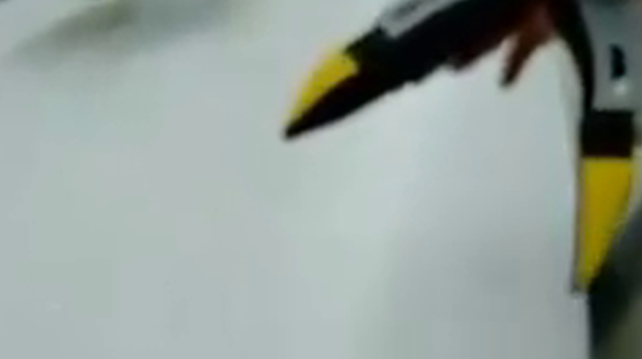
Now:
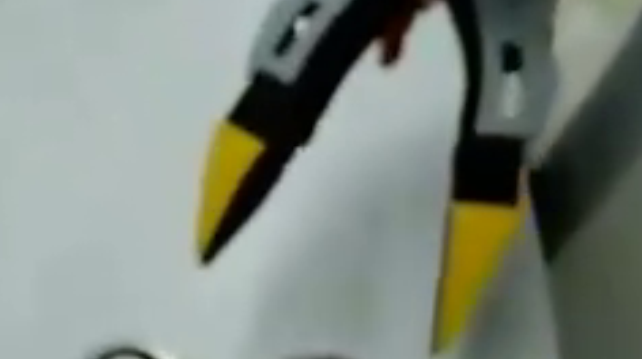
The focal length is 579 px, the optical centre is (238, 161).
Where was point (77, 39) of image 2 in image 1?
[211, 122]
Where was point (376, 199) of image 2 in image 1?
[462, 283]
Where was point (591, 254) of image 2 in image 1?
[636, 335]
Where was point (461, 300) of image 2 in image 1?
moved
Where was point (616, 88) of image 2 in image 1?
out of view
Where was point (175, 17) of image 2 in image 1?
hidden
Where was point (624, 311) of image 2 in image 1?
out of view
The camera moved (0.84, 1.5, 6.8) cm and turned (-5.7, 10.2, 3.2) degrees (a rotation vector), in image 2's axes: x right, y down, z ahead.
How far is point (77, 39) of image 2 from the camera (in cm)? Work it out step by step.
In image 1: (211, 122)
Lens distortion: too large to triangulate
Depth by eye ≈ 46.8 cm
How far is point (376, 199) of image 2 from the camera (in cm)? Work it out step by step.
In image 1: (462, 283)
Lens distortion: too large to triangulate
Depth by eye ≈ 28.7 cm
